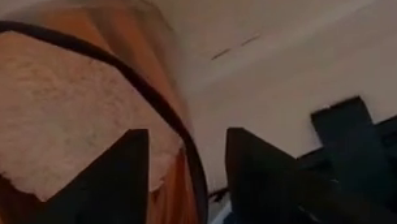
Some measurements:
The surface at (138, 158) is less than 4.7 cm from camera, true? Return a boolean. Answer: False
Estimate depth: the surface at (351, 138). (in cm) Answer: Around 21.5 cm
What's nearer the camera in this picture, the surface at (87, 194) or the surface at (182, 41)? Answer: The surface at (87, 194)
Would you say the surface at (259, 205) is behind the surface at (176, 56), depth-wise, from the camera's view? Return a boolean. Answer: False
